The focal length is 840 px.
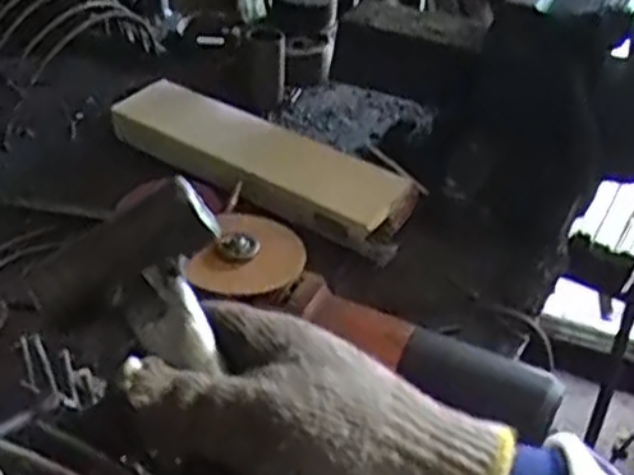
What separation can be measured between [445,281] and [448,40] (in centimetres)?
22.6

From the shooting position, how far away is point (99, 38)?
1026 mm

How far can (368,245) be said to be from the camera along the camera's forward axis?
2.315 feet

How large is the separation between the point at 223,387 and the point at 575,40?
527 millimetres

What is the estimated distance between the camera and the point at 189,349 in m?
0.312

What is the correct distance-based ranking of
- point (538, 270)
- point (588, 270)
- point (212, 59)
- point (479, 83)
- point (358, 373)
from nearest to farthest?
point (358, 373), point (538, 270), point (479, 83), point (212, 59), point (588, 270)

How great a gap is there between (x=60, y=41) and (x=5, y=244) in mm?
242

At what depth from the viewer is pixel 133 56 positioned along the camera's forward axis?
1.036 meters

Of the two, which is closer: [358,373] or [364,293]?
[358,373]

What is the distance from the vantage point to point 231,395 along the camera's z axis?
0.280 m

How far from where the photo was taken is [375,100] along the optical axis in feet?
3.000

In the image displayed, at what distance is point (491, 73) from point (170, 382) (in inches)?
21.61

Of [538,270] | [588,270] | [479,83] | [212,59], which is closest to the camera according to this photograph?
[538,270]

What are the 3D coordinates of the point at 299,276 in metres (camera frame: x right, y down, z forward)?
(-0.012, 0.027, 0.585)

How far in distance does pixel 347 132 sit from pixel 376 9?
0.454ft

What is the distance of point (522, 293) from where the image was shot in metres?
0.674

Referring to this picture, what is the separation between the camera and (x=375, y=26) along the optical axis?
31.52 inches

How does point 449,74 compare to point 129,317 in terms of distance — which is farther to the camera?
point 449,74

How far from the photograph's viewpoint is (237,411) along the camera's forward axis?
27.7cm

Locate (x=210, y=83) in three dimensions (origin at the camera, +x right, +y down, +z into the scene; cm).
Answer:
(-13.1, -18.9, 103.5)

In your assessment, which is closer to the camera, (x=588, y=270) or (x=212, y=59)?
(x=212, y=59)

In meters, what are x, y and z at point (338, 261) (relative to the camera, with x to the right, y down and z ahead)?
(0.019, 0.021, 0.741)

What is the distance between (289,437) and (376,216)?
0.445 m
